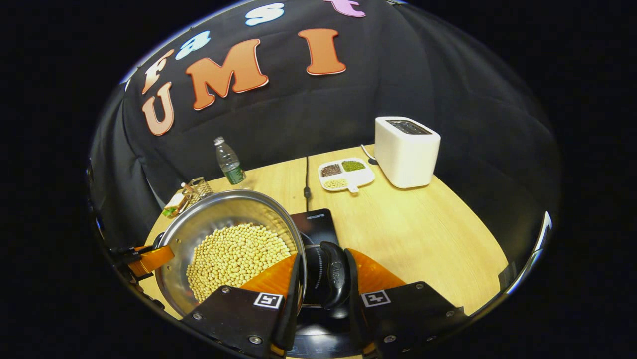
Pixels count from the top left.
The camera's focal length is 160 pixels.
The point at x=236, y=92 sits 19.6 inches from the camera.
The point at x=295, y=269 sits 4.4 inches from the camera.
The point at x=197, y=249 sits 8.8 inches from the camera.
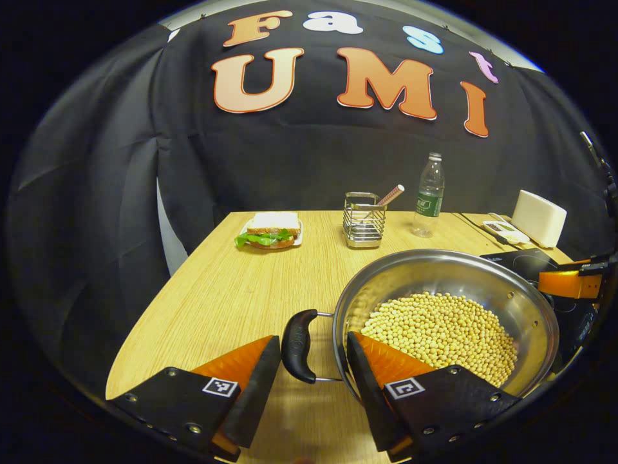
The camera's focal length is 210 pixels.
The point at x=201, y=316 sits 9.1 inches from the camera.
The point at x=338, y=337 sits 5.1 inches from the camera.
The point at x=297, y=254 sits 15.4 inches from the camera.
